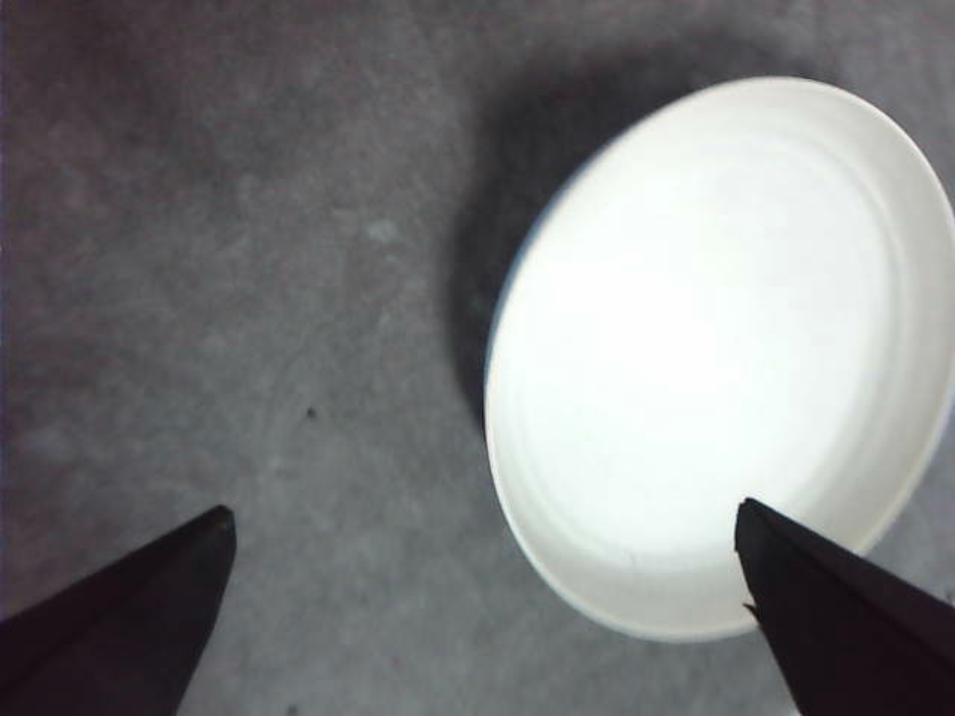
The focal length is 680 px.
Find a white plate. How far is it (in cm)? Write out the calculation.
Pixel: (716, 360)
Edge pixels: (719, 87), (719, 639)
Apparent size = 639 − 87 = 552 px
Actual size ≈ 20.1 cm
Distance = focal length × actual size / apparent size = 680 × 20.1 / 552 = 24.8 cm
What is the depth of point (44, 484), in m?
0.22
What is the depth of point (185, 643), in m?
0.11
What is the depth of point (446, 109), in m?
0.23
